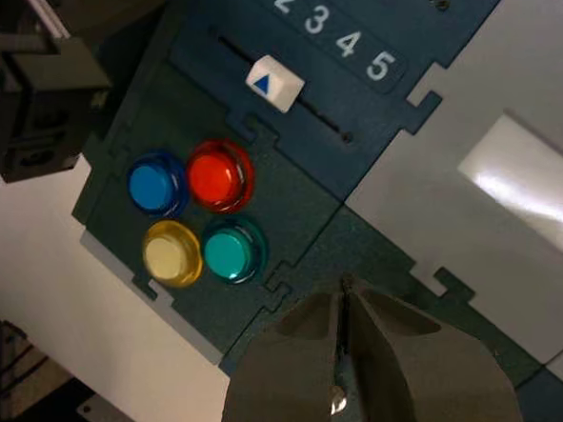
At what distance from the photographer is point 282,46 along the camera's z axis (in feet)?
0.532

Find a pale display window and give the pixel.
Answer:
(538, 180)

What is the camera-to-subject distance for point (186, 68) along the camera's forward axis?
181 millimetres

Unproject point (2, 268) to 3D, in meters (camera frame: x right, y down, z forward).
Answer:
(-0.252, 0.052, 0.389)

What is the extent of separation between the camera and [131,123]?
0.198 meters

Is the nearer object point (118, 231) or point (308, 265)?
point (308, 265)

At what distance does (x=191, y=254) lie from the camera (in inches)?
7.64

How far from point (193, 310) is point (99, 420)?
41.2 centimetres

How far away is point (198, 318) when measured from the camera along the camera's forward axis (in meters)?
0.206

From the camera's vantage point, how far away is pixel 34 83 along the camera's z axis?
0.282 ft

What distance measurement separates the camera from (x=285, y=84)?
0.493 feet

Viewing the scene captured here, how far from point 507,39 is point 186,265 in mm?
160

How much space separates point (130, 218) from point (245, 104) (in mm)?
86

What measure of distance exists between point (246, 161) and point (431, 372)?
0.409ft

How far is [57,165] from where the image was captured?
0.113m

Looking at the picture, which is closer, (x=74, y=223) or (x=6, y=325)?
(x=74, y=223)

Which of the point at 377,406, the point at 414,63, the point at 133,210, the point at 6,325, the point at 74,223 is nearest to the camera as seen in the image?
the point at 377,406

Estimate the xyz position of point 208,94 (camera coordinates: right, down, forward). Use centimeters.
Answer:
(-3.1, -5.0, 17.9)
